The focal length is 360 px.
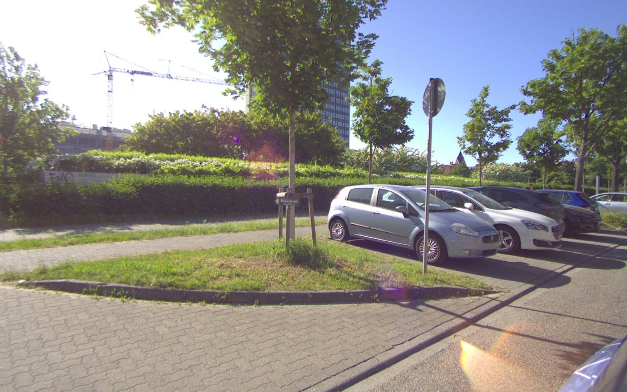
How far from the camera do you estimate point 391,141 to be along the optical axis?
1374cm

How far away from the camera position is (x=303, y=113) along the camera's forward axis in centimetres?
604

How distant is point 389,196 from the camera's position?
808 centimetres

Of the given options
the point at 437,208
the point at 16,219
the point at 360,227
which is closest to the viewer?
the point at 437,208

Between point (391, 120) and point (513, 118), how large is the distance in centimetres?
1076

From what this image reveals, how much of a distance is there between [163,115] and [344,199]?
24972 mm

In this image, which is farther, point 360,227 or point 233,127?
point 233,127

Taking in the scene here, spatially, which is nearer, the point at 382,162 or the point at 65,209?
the point at 65,209

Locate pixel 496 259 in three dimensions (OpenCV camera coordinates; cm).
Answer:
(383, 129, 776)

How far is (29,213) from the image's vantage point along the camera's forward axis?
9743mm

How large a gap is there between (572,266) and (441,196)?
2795 mm

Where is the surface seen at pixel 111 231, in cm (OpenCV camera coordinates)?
(-476, 81, 827)

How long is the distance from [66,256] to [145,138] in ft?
79.7

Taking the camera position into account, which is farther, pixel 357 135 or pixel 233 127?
pixel 233 127

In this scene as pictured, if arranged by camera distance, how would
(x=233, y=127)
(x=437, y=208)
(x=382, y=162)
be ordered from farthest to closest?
1. (x=382, y=162)
2. (x=233, y=127)
3. (x=437, y=208)

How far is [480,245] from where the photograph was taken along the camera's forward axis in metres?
6.88

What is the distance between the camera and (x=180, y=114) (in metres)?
29.3

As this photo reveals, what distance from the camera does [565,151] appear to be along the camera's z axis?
89.3 ft

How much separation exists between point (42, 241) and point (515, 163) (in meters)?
85.2

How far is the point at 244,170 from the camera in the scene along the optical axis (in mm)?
19236

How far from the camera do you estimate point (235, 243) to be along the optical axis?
7.46m

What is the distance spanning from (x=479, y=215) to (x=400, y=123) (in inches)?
230

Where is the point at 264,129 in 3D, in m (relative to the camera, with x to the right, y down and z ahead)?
(-4.20, -5.47, 30.77)
